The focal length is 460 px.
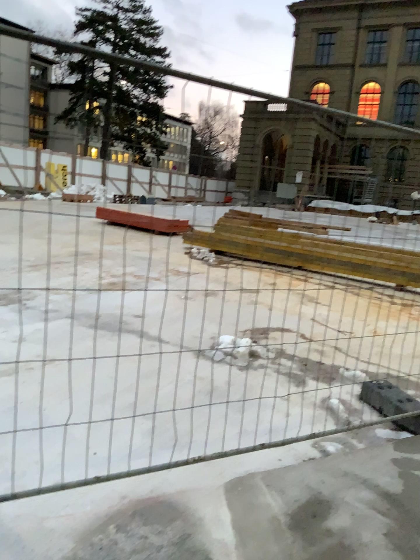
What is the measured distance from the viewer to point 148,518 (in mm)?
2143

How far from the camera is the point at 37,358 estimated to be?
3686mm

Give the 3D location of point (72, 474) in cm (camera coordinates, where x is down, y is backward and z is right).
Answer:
(103, -239, -70)

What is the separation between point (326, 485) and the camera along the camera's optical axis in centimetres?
247

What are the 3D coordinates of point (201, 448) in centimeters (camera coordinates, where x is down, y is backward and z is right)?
(97, -259, -4)

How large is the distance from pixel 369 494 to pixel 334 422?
809 millimetres

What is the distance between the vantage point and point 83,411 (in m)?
2.89

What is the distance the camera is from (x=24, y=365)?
3566mm

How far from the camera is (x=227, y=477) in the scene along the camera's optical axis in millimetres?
2486

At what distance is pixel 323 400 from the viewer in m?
3.54

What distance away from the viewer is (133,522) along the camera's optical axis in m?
2.11

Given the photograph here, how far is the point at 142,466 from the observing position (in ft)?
7.90

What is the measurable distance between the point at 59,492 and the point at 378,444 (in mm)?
1943

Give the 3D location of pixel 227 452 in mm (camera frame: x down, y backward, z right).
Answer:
(1026, -2664, 105)
